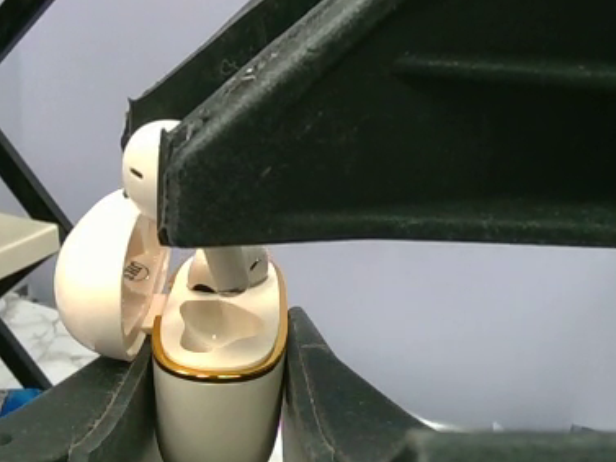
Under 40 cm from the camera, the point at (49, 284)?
No.
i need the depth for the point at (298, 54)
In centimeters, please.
8.1 cm.
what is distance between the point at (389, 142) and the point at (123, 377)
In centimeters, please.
5.4 cm.
